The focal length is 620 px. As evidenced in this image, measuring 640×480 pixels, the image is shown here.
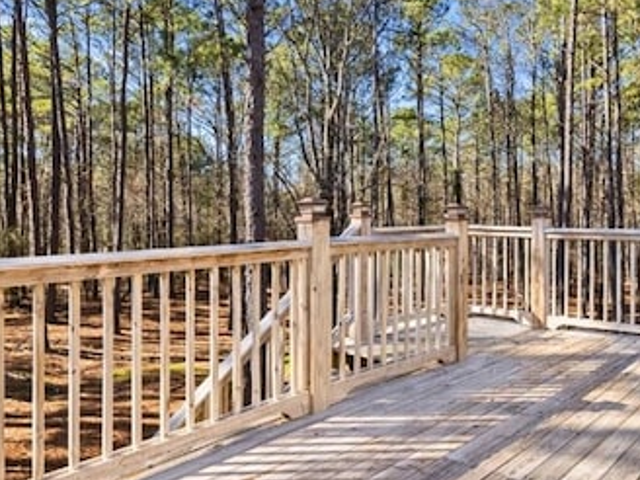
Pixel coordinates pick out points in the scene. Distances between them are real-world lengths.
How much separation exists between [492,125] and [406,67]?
3845 millimetres

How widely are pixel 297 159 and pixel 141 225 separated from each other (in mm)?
5949

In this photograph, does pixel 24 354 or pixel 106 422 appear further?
pixel 24 354

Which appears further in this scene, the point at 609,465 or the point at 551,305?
the point at 551,305

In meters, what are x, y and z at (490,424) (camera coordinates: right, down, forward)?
(0.88, 0.94, 3.09)

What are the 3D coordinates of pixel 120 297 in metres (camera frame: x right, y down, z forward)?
(-4.73, 1.38, 16.02)

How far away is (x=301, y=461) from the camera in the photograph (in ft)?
9.15

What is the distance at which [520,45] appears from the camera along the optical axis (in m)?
16.3

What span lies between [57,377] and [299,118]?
837 centimetres

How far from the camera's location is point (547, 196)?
20.3 m

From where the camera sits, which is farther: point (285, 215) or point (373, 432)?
point (285, 215)

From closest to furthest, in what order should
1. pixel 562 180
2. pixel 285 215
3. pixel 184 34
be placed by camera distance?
1. pixel 562 180
2. pixel 184 34
3. pixel 285 215

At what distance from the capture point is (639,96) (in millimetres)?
13813

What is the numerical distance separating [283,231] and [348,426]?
16724 millimetres

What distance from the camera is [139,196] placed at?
21.4 m

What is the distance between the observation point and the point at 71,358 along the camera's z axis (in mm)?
2448

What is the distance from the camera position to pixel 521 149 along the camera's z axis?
63.1ft

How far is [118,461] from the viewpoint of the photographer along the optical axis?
259 centimetres

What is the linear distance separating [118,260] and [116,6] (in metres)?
13.0

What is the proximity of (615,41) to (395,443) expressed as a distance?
495 inches

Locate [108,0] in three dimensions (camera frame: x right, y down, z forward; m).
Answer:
(-4.29, -4.98, 13.56)

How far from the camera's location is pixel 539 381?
383 centimetres

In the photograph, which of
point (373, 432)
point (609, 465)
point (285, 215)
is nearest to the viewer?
point (609, 465)
